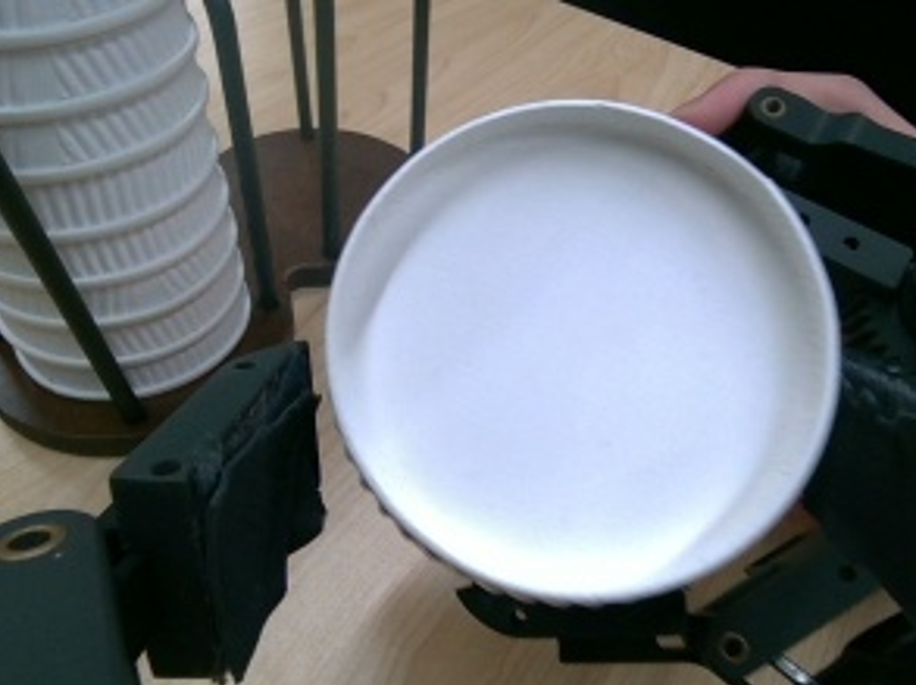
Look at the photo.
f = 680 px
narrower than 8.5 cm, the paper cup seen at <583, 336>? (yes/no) Yes
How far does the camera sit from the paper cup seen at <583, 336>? 8.3 cm
